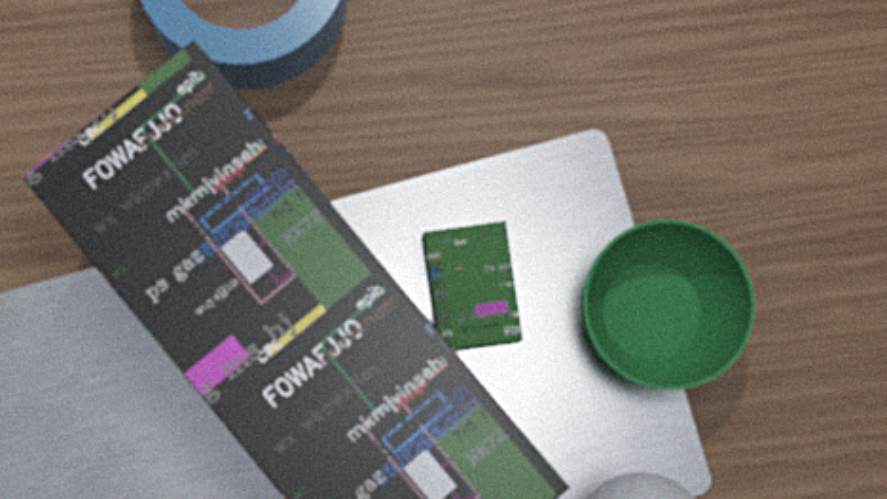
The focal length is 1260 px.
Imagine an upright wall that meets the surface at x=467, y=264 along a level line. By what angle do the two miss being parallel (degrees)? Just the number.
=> 90
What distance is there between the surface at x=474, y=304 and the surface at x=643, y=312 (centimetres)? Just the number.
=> 9.5
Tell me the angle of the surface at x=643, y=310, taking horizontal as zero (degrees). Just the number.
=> 0
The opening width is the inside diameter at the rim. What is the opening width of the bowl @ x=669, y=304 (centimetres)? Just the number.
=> 8.4
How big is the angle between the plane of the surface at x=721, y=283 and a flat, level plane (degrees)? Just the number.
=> 64
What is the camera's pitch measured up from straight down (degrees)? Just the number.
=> 9
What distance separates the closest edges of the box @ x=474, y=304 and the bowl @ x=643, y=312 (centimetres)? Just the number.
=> 3.2
